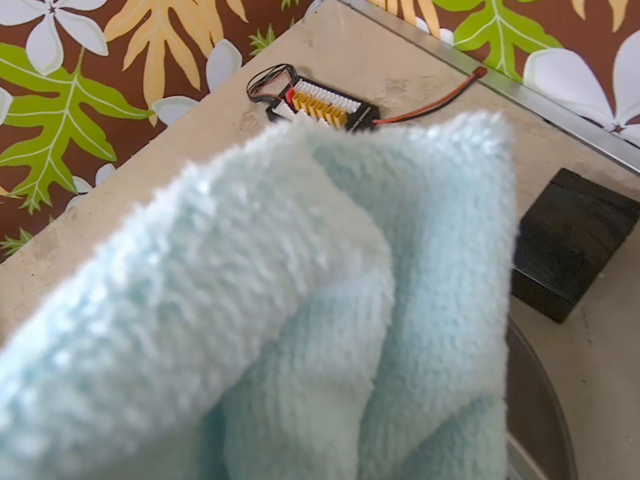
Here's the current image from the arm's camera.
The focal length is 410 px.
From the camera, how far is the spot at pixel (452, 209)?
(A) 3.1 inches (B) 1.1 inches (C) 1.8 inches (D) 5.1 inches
A
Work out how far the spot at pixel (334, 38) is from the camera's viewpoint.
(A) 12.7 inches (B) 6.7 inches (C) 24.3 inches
C
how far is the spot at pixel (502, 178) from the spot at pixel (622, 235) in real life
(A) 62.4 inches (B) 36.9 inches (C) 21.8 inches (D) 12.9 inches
D
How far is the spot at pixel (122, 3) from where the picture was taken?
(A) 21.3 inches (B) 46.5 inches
A
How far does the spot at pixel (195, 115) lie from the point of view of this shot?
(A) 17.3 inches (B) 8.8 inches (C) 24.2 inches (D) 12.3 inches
C
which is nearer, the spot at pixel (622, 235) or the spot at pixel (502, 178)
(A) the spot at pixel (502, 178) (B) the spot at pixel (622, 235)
A
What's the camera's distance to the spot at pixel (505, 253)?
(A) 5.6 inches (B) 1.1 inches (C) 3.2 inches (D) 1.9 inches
C
